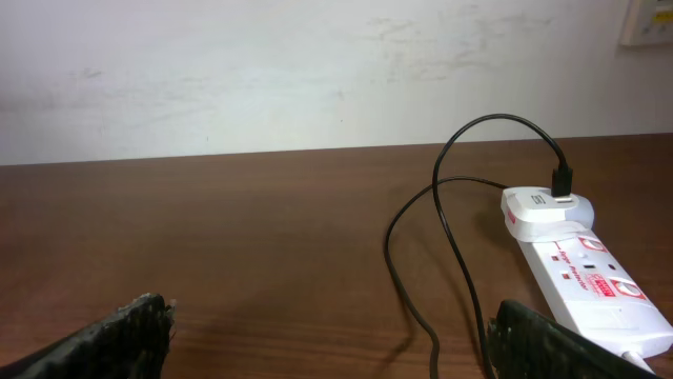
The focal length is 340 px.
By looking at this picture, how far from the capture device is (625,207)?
1.307ft

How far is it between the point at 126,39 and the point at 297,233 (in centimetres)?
47.9

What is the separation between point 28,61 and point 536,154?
3.014ft

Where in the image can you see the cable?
[390,266]

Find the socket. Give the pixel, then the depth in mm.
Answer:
(577, 262), 293 mm

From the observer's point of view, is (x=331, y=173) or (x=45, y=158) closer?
(x=331, y=173)

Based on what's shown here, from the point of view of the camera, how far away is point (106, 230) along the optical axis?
0.478 metres

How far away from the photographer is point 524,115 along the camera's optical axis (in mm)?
575

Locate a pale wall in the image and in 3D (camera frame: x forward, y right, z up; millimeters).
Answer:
(314, 73), at (584, -31, 197)

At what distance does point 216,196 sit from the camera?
0.530 meters

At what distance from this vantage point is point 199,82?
615 millimetres

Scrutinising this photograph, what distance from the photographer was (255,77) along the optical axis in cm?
59.9

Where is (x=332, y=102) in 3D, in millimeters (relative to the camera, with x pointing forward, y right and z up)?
(605, -1, 152)

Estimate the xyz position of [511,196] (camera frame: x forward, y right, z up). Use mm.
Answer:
(347, 182, -8)

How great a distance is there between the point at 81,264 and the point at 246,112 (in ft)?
1.157

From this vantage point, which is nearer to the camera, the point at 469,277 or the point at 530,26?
the point at 469,277

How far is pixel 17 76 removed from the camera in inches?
25.68

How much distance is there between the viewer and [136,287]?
368 mm

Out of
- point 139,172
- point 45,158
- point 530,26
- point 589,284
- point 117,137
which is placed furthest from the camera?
point 45,158

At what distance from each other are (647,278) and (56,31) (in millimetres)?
904
